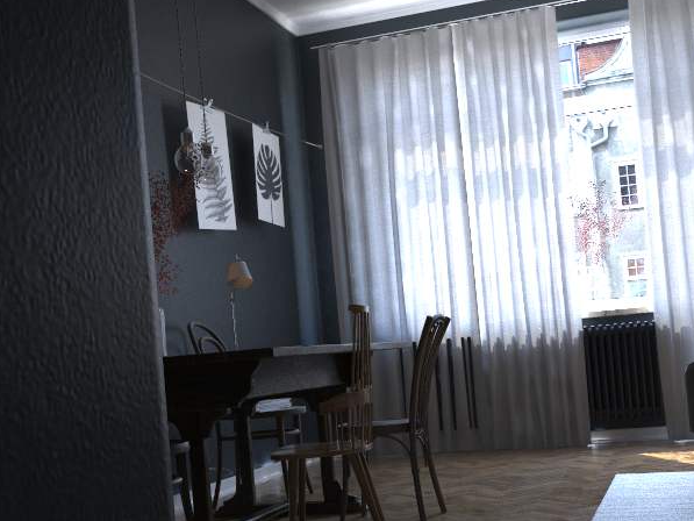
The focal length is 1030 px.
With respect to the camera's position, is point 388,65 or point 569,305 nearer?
point 569,305

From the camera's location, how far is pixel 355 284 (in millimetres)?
6967

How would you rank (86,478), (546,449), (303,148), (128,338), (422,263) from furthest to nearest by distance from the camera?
(303,148) → (422,263) → (546,449) → (128,338) → (86,478)

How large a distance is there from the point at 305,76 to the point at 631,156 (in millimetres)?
2297

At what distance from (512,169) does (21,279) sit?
5725 mm

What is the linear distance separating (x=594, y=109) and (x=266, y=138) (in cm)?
219

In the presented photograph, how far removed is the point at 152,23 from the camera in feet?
17.5

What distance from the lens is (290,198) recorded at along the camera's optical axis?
22.6ft

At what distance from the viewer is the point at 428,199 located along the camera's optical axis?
6804 millimetres

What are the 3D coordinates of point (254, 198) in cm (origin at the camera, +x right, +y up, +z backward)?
(-57, 38, -631)

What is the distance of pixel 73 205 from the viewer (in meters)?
1.18

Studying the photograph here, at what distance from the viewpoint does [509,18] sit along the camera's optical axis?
6708mm

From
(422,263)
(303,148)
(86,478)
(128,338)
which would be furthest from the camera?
(303,148)

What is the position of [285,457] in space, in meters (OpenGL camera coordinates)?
(-0.20, -0.64, -3.33)

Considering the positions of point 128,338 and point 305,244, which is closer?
point 128,338

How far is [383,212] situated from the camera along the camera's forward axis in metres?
6.90

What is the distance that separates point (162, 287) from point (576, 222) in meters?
2.80

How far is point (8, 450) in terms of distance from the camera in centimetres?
101

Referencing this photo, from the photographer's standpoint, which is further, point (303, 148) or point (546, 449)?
point (303, 148)

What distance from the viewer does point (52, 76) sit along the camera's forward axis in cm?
117

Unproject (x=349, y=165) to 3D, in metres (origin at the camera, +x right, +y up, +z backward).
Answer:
(0.02, 0.64, -7.03)

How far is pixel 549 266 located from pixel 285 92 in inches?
83.3

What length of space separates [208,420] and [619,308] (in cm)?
406
